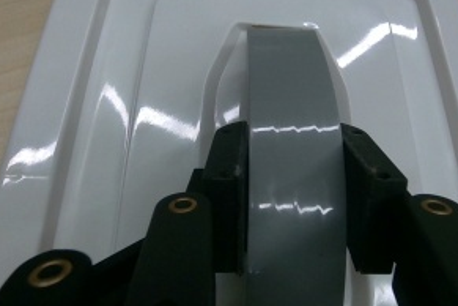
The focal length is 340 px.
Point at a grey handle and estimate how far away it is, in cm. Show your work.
Pixel: (290, 134)
Edge pixels: (249, 171), (343, 172)
Span in pixels = √((343 − 249)² + (172 − 171)²) = 94 px
Real span ≈ 2.3 cm
Depth = focal length × real span / span in pixels = 340 × 2.3 / 94 = 8.3 cm
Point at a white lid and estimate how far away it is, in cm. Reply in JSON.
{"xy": [120, 57], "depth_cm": 13.4}
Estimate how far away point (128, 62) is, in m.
0.13
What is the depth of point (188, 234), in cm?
6.1
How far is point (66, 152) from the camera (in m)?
0.12
